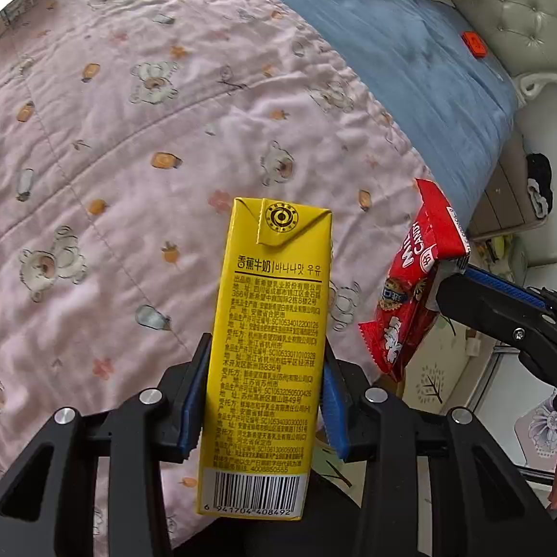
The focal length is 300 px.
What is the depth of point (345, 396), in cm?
7.9
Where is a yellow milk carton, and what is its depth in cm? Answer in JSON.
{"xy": [269, 330], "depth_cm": 9.4}
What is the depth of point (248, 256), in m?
0.100
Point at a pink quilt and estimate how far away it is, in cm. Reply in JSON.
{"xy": [70, 187], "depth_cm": 18.8}
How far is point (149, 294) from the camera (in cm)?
20.1
